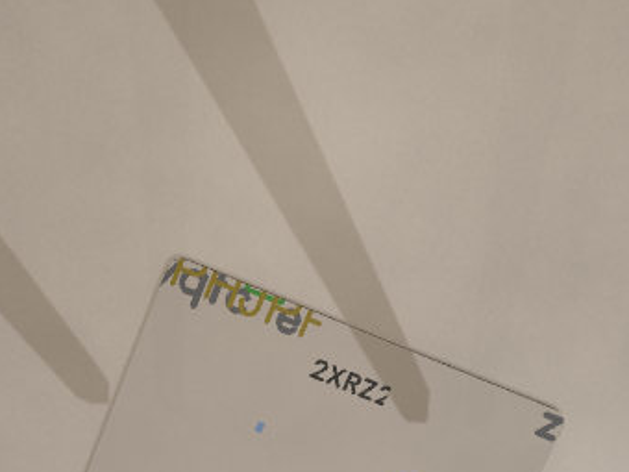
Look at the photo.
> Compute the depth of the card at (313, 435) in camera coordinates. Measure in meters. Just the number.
0.173
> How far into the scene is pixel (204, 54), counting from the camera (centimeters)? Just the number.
16.0
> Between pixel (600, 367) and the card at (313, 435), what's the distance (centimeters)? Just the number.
6.0
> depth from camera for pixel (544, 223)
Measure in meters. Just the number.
0.164
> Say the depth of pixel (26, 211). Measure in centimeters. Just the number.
16.7
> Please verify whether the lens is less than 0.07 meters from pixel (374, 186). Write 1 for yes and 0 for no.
0
